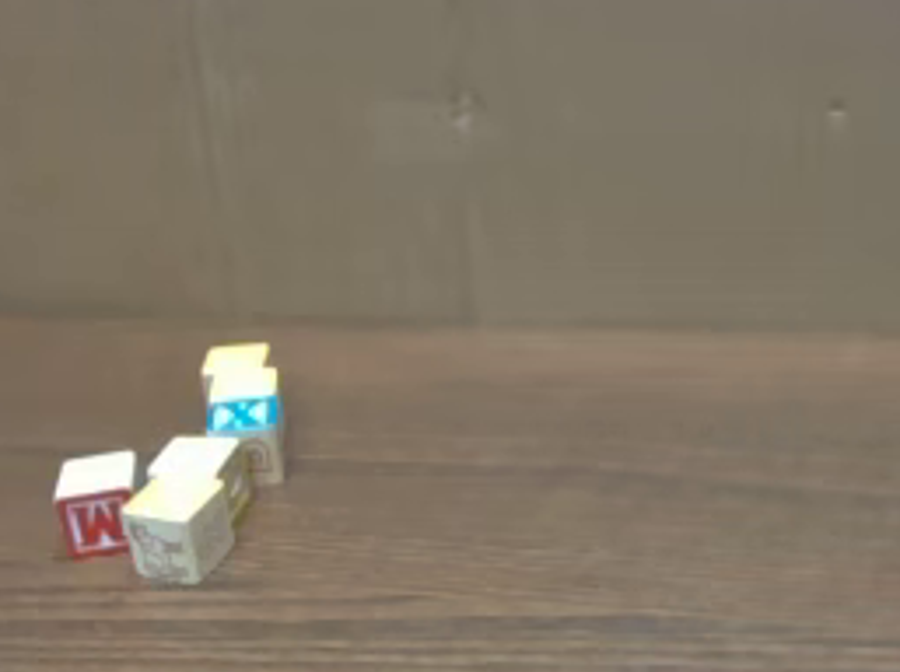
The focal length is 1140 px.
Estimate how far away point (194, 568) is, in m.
0.442
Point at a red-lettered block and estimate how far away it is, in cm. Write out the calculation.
Position in the image: (92, 491)
Edges: (96, 456), (96, 554)
Apparent size = 554 − 456 = 98 px
Actual size ≈ 4.0 cm
Distance = focal length × actual size / apparent size = 1140 × 4.0 / 98 = 46.5 cm
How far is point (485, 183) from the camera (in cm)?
62.4
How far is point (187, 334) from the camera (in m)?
0.679
